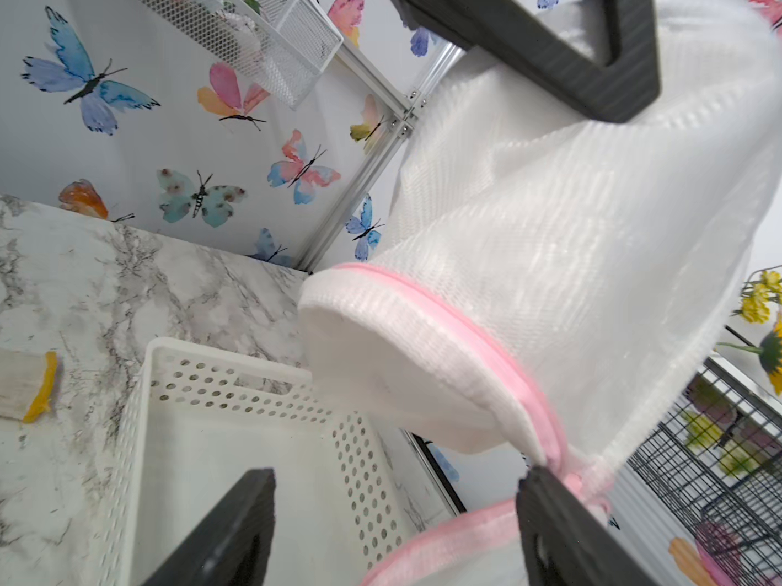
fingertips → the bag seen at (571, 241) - 76mm
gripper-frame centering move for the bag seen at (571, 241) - right by 45mm and up by 55mm
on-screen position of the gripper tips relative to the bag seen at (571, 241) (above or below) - below
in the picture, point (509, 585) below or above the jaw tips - below
